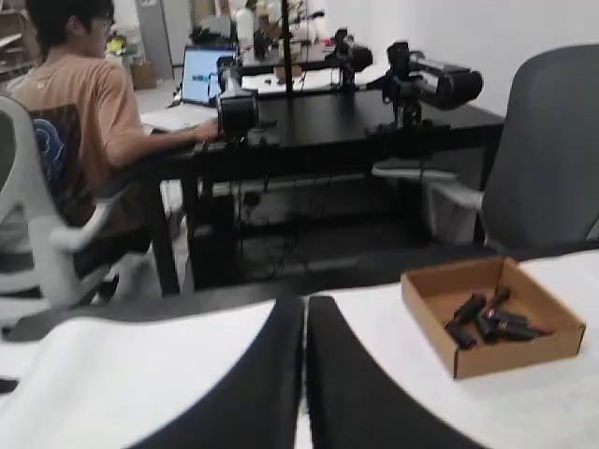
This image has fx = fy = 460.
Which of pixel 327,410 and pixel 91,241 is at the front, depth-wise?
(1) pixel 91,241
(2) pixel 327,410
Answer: (2)
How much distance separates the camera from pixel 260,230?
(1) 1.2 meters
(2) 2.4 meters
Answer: (2)
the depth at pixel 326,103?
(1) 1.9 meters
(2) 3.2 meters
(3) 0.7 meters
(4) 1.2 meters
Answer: (1)
